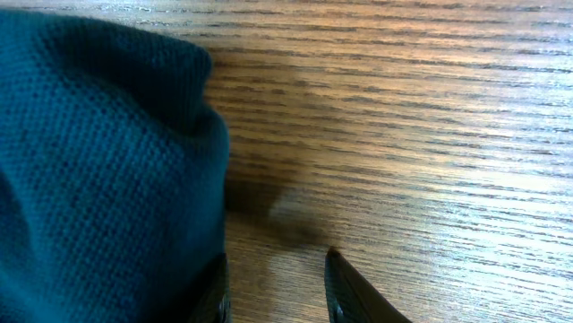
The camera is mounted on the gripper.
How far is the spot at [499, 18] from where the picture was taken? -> The camera is 2.5 inches from the spot at [499, 18].
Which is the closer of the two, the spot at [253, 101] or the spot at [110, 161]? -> Pretty sure it's the spot at [110, 161].
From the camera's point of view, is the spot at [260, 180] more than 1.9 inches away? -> yes
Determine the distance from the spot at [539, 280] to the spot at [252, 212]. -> About 3.5 inches apart.
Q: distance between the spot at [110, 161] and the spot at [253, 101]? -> 1.5 inches or so.
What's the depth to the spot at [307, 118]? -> Depth: 3.1 inches.
